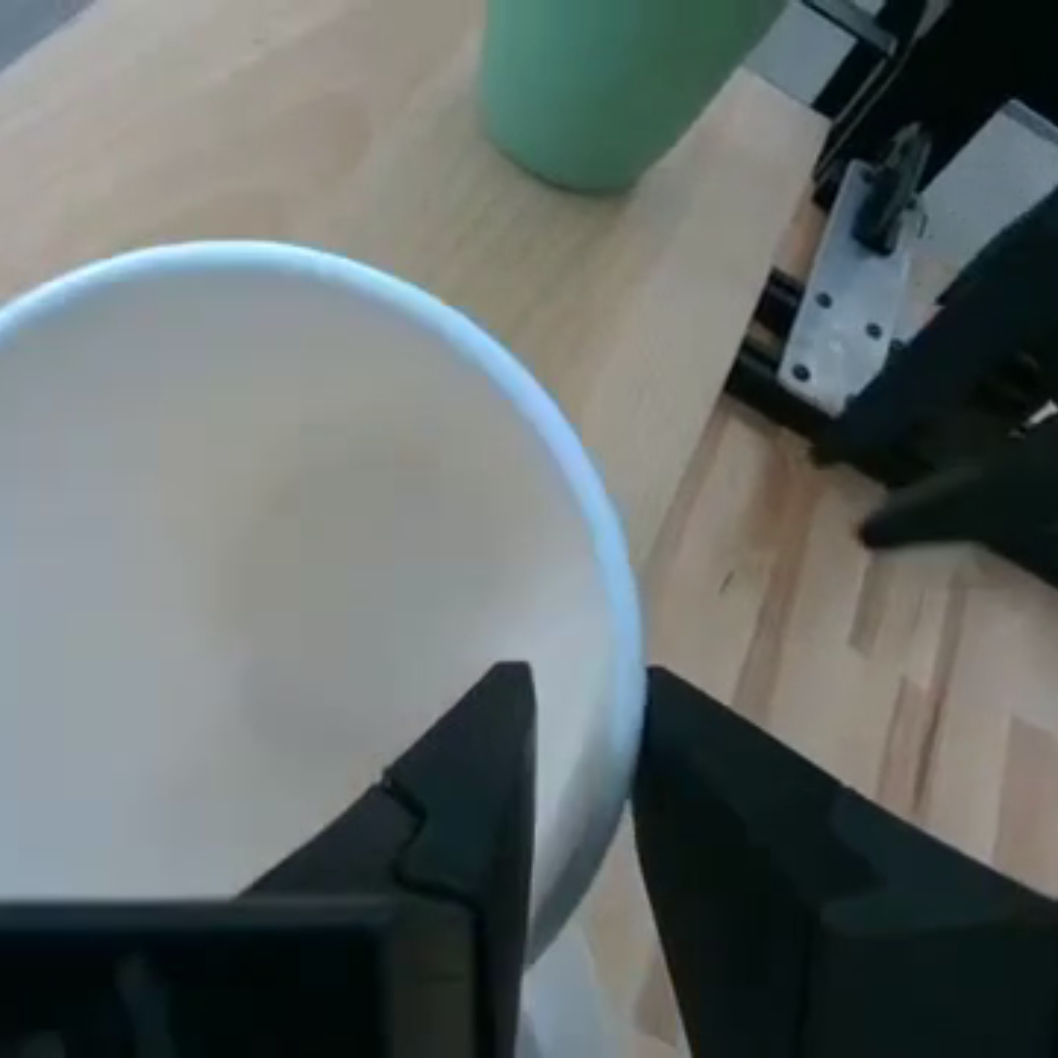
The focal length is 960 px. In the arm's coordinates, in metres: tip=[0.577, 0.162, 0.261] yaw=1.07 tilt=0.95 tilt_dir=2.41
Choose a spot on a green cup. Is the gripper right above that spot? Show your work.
Green cup: pixel (601, 77)
Spot straight below the gripper: (583, 705)
Gap right in the image ≈ 0.026 m
Gap up in the image ≈ 0.183 m
Image right, in the arm's axes = (cos(yaw), sin(yaw)) = (cos(1.07), sin(1.07)) = (0.480, 0.877)
Image up, in the arm's axes = (-sin(yaw), cos(yaw)) = (-0.877, 0.480)
Move = gap right · image right + gap up · image up = 0.026 · (0.480, 0.877) + 0.183 · (-0.877, 0.480) = (-0.148, 0.111) m
Target = tip + move = (0.577, 0.162) + (-0.148, 0.111) = (0.429, 0.273) m
Distance to move = √((-0.148)² + 0.111²) = 0.185 m
Lined up (within 0.02 m)? 0.185 ≥ 0.02, so no
